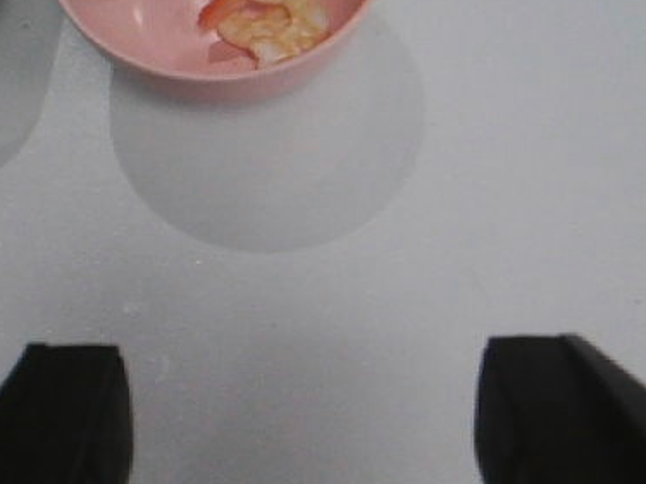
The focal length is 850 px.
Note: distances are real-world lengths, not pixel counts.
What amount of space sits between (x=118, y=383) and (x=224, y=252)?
23.4cm

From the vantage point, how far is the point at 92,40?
0.987 ft

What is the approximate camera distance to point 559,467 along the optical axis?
0.09 metres

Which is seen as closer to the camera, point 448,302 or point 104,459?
point 104,459

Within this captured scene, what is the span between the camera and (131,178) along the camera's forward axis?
34.8 cm

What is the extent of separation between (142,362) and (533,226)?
163 mm

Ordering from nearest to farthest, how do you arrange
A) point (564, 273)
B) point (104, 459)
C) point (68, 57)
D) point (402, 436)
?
point (104, 459), point (402, 436), point (564, 273), point (68, 57)

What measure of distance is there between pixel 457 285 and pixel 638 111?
4.46 inches

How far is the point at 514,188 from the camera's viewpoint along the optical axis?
35.2 centimetres

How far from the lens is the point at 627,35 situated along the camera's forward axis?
1.244 ft

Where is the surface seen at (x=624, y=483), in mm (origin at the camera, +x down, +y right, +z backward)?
(25, 31, -93)

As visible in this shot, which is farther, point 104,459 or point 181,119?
point 181,119

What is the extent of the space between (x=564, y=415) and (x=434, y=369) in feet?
0.74

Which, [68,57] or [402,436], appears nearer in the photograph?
[402,436]

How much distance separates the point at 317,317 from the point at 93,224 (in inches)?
3.86

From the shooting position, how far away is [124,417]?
0.357ft

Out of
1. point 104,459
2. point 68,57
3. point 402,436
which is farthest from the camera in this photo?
point 68,57

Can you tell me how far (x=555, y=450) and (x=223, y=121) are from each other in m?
0.28

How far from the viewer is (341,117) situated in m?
0.36

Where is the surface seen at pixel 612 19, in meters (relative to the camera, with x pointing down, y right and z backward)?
(-0.100, 0.130, -0.382)

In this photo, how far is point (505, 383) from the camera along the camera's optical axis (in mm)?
108

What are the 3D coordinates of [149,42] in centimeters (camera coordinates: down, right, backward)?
(-8.5, -7.4, -35.4)

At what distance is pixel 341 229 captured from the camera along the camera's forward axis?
13.52 inches
